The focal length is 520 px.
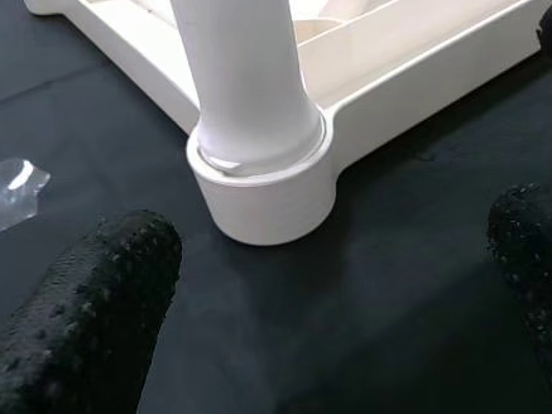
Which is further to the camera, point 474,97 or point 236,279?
point 474,97

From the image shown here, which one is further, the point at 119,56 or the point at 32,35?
the point at 32,35

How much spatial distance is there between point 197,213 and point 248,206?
0.037 meters

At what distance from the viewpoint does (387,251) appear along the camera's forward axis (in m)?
0.179

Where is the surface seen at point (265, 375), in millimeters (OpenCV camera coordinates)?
(-3, 50, 155)

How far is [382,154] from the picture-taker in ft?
0.696

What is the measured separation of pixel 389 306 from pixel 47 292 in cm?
11.8

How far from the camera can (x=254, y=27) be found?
14.1 cm

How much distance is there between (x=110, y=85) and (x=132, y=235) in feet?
0.788

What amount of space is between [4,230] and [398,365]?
0.554 ft

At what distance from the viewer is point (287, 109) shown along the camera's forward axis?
163 millimetres

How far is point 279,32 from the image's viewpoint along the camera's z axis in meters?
0.147

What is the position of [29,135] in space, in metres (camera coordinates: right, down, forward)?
(-0.129, -0.038, 0.275)

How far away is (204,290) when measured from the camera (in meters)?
0.178

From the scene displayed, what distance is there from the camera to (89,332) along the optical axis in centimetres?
6.7

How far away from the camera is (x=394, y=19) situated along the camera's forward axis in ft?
0.749

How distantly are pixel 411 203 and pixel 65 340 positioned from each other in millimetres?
151

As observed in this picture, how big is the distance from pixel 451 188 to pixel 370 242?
4.1cm

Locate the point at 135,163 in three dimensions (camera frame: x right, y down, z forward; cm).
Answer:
(-6.4, -2.0, 24.0)

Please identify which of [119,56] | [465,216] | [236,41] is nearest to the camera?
[236,41]

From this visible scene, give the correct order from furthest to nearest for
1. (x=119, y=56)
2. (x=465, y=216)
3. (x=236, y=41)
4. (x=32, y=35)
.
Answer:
(x=32, y=35) > (x=119, y=56) > (x=465, y=216) > (x=236, y=41)

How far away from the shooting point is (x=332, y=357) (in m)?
0.156

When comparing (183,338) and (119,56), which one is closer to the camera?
(183,338)
